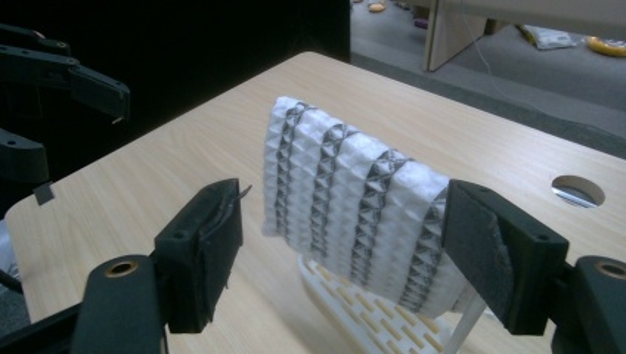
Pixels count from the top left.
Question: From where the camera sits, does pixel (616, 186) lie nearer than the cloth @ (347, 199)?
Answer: no

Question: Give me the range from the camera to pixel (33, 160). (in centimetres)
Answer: 15.6

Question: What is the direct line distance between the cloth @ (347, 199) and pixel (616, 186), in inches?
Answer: 14.6

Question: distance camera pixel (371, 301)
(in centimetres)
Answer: 28.8

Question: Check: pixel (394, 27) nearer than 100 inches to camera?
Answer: yes

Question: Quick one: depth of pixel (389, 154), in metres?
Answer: 0.153

